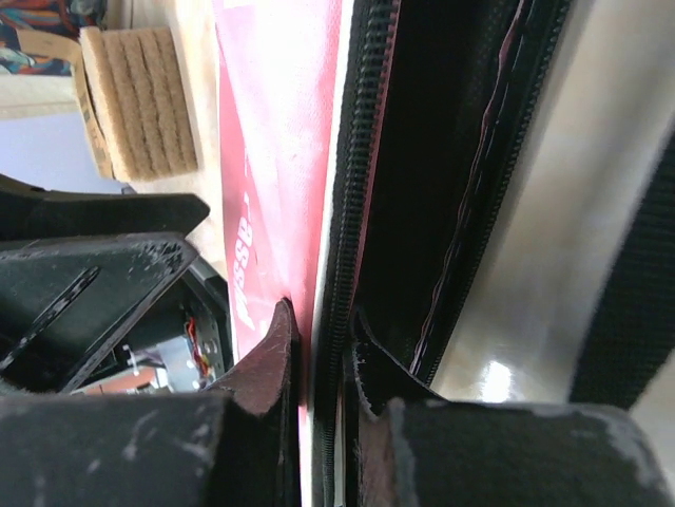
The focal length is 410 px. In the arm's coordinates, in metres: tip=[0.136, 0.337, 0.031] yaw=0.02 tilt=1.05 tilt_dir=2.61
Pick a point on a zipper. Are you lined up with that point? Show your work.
Zipper: at (373, 20)
Spot straight below the gripper: (369, 298)
Error right in the image: about 0.043 m
Error up in the image: about 0.087 m
Image right, in the arm's axes = (cos(yaw), sin(yaw)) = (cos(0.02), sin(0.02)) = (1.000, 0.020)
Image up, in the arm's axes = (-sin(yaw), cos(yaw)) = (-0.020, 1.000)
Move = error right * image right + error up * image up = 0.043 * (1.000, 0.020) + 0.087 * (-0.020, 1.000) = (0.041, 0.088) m
Target = tip + move = (0.136, 0.337) + (0.041, 0.088) = (0.177, 0.425) m
Length of the move = sqrt(0.041^2 + 0.088^2) = 0.097 m
Lined up (within 0.02 m)? 0.097 >= 0.02, so no
